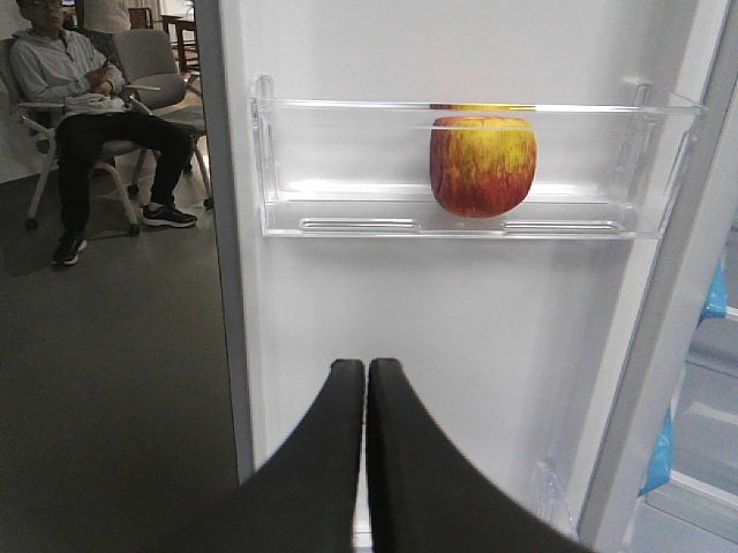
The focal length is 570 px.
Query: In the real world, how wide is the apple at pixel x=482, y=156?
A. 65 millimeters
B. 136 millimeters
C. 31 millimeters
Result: A. 65 millimeters
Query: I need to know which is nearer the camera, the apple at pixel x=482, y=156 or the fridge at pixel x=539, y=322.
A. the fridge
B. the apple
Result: B. the apple
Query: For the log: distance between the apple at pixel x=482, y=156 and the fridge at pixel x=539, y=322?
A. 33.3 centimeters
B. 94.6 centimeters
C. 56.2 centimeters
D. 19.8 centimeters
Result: D. 19.8 centimeters
